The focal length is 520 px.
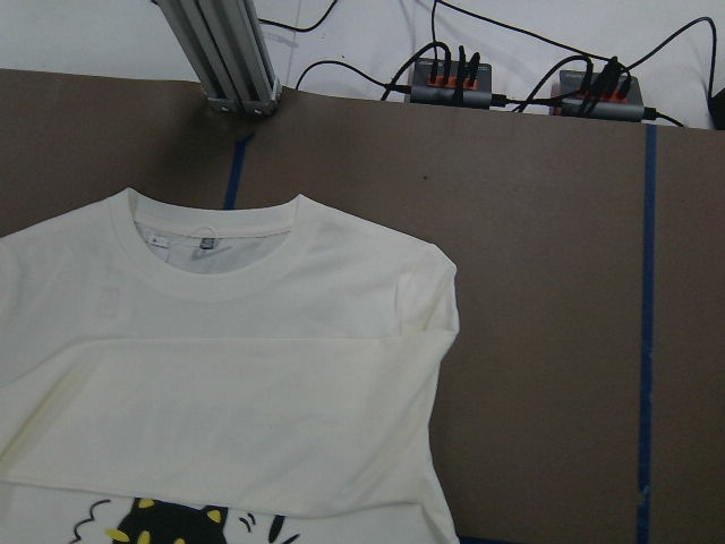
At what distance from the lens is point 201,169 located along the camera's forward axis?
515mm

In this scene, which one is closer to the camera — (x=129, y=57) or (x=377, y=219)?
(x=377, y=219)

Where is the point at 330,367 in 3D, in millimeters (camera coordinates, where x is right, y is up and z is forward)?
(-30, -87, 468)

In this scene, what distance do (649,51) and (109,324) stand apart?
69.1 centimetres

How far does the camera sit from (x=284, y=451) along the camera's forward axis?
1.476ft

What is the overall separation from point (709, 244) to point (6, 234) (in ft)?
2.20

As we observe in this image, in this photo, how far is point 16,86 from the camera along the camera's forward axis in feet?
1.77

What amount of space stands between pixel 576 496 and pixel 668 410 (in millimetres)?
112

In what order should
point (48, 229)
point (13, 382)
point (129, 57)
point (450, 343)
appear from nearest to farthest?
point (450, 343) < point (13, 382) < point (48, 229) < point (129, 57)

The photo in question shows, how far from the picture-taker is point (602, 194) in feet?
1.65

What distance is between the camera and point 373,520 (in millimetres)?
435

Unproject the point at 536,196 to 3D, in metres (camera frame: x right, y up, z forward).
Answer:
(0.165, 0.071, 0.503)

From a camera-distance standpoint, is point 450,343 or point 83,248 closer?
point 450,343

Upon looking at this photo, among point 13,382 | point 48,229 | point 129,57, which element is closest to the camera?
point 13,382

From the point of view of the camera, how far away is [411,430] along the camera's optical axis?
442 millimetres

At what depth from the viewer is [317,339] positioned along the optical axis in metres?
0.47

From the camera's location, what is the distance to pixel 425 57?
0.64 metres

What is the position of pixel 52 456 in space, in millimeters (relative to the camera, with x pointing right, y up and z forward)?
(-269, -161, 452)

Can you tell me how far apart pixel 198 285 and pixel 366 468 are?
0.22 meters

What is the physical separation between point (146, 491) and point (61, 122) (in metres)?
0.37

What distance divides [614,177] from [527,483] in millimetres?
296

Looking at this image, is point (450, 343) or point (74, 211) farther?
point (74, 211)

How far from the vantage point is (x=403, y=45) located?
2.159 feet
